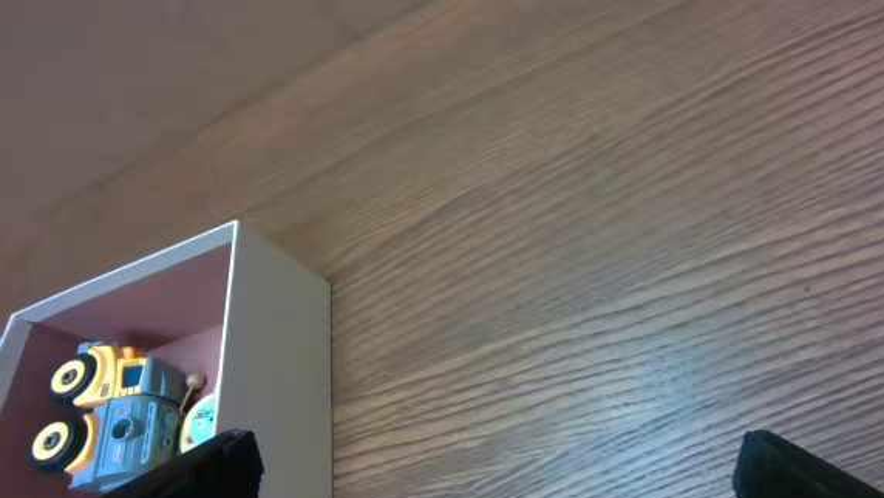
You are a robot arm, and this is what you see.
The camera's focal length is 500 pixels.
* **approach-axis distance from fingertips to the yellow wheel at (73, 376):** 202mm
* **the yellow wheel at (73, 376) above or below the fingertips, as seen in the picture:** above
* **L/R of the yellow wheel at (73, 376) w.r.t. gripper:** left
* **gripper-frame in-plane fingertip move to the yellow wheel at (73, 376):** left: 282mm, then down: 129mm
